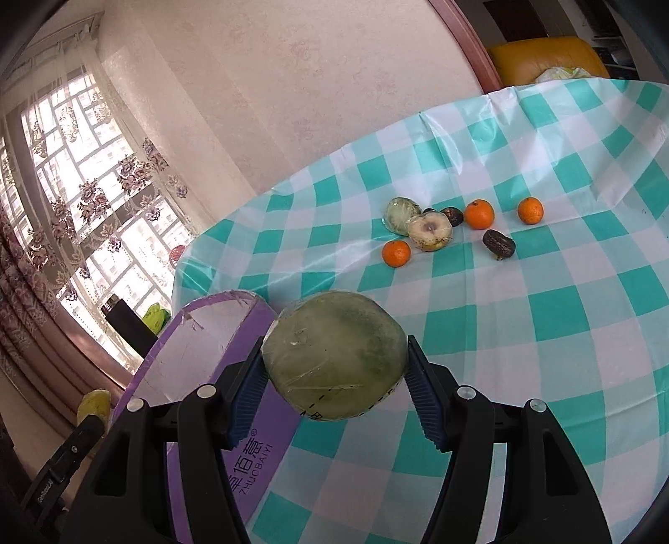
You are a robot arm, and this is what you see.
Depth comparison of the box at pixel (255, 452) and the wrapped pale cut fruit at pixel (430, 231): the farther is the wrapped pale cut fruit.
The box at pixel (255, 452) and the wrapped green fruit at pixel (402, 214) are 37.4 cm apart.
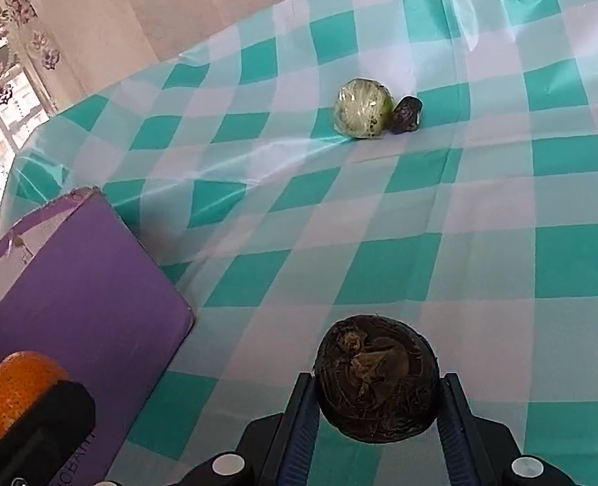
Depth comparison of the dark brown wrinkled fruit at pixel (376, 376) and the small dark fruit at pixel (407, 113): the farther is the small dark fruit.
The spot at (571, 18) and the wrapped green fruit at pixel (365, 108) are 22.7 cm apart.
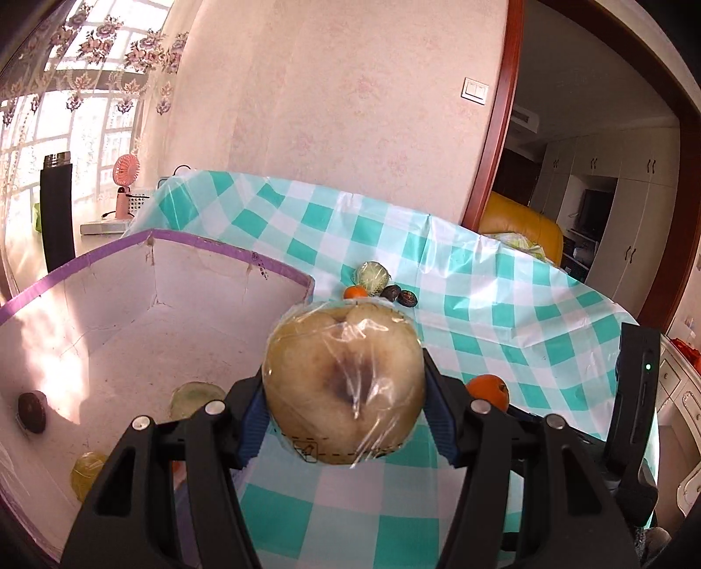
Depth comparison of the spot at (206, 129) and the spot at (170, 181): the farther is the spot at (206, 129).
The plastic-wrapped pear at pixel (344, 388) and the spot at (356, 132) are 95.0 cm apart.
